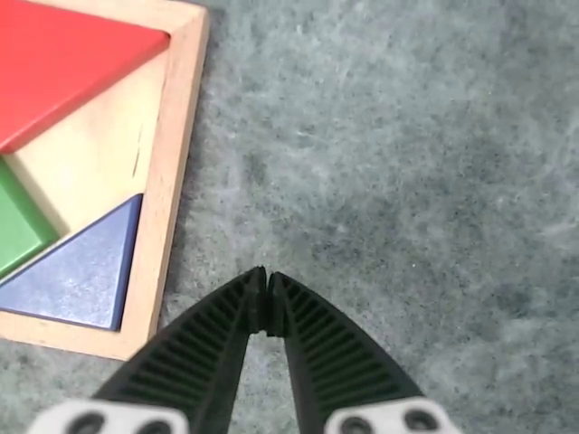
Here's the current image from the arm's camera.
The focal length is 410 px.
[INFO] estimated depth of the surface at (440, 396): 6.2 inches
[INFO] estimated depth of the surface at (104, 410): 2.9 inches
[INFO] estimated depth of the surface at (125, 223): 5.5 inches
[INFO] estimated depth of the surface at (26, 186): 5.6 inches
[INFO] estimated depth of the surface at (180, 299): 6.0 inches
